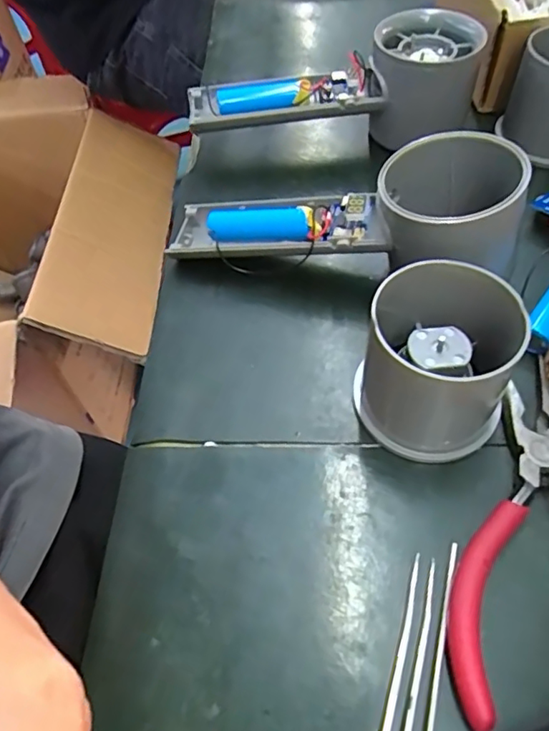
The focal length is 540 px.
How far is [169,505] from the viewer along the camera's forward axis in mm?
203

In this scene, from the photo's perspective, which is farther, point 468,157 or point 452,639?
point 468,157

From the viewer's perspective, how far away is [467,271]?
191mm

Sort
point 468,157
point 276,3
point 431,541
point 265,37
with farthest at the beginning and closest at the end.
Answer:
point 276,3, point 265,37, point 468,157, point 431,541

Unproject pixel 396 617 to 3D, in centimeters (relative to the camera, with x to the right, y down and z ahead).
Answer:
(3.9, 8.1, 17.8)

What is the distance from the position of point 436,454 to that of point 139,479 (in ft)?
0.367

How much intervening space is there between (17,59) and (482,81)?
53.31 inches

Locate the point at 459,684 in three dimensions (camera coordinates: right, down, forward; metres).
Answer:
(0.054, 0.093, 0.161)

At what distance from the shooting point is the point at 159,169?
905 mm

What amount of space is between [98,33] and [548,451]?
0.840 meters

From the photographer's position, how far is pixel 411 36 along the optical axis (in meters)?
0.282

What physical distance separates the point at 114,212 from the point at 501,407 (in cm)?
77.3

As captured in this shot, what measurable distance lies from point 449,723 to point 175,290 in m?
0.201

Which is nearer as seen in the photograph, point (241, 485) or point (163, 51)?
point (241, 485)

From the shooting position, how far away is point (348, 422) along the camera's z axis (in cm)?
21.6

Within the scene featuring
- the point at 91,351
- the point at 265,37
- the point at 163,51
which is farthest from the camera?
the point at 91,351

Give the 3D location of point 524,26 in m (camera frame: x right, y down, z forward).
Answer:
(0.133, -0.181, 0.281)

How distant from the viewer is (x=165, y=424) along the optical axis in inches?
8.70

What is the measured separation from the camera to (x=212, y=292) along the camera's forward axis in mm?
264

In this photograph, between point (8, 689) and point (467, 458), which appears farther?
point (467, 458)

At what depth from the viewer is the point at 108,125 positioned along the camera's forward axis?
0.908m

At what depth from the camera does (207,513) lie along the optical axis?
20.1cm

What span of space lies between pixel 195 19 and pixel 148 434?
713 mm
